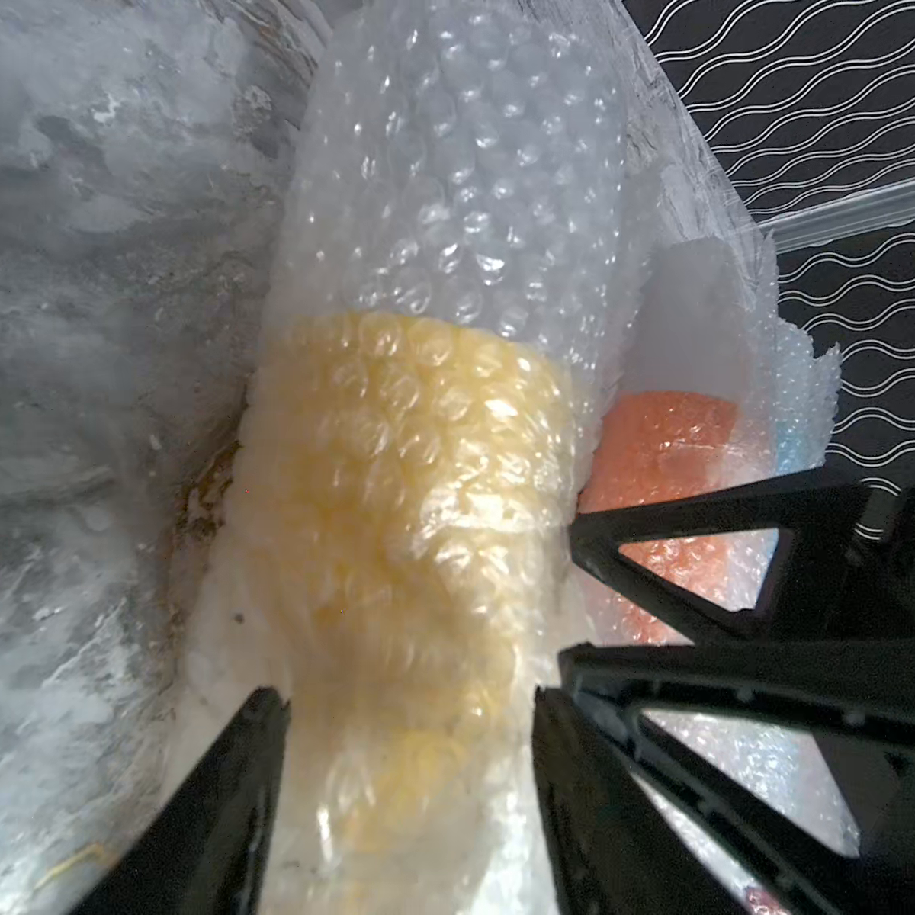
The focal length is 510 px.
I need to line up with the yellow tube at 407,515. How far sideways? Left: 2 mm.
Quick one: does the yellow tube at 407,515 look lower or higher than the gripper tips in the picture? Higher.
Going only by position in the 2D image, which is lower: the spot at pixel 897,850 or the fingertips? The spot at pixel 897,850.
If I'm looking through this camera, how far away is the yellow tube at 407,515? 117 mm.
